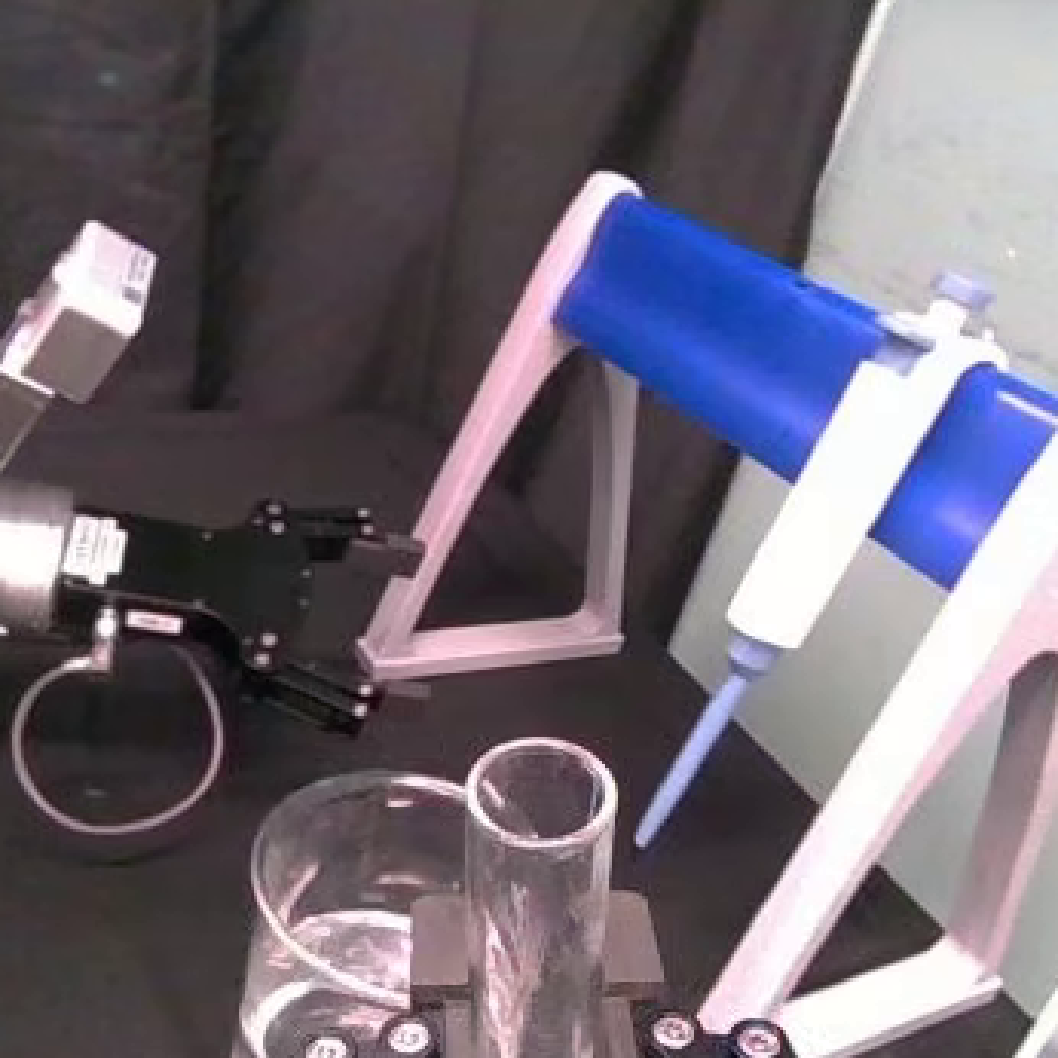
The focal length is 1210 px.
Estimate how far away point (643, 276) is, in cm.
53.9
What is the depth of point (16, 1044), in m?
0.41
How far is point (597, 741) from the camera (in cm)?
64.5
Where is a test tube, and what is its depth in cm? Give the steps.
Pixel: (539, 790)
Edges: (469, 957), (600, 957)
Span in pixels = 600 − 469 = 131 px
Real span ≈ 1.5 cm
Depth = focal length × real span / span in pixels = 1210 × 1.5 / 131 = 13.9 cm
